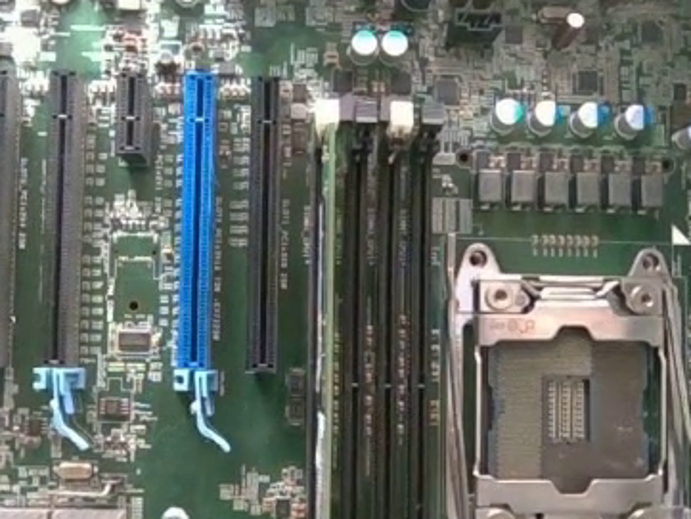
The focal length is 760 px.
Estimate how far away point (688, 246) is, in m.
0.243
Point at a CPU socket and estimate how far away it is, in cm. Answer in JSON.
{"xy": [571, 443], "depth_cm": 23.6}
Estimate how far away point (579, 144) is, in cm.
24.3
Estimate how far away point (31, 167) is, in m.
0.235
